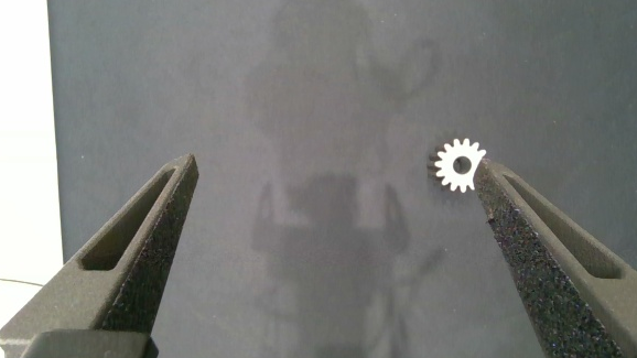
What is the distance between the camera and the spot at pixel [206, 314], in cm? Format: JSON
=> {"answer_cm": 32.2}
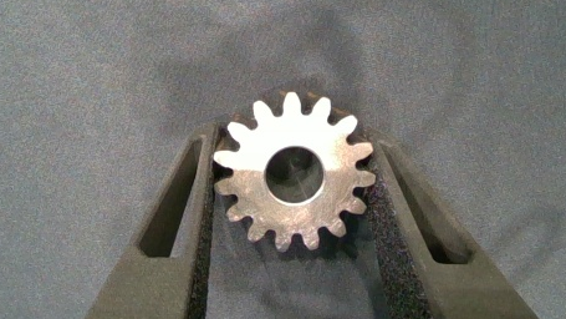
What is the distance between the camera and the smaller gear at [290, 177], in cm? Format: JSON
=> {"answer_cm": 12.0}
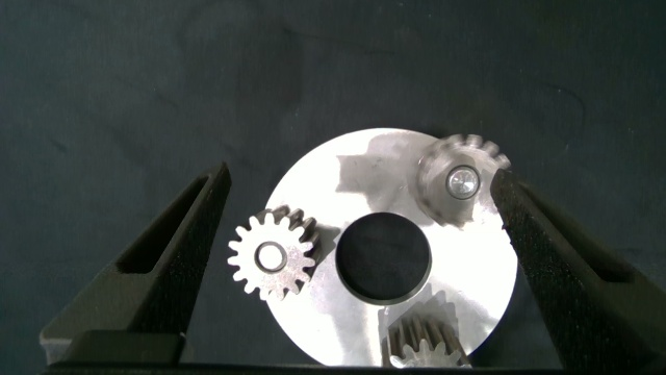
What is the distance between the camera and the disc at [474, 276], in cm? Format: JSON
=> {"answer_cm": 17.4}
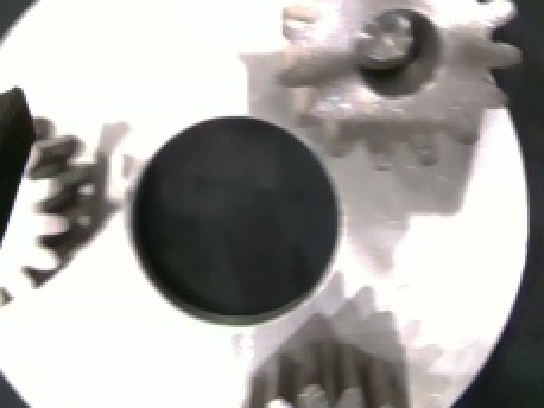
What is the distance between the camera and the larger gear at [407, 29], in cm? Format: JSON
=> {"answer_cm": 14.6}
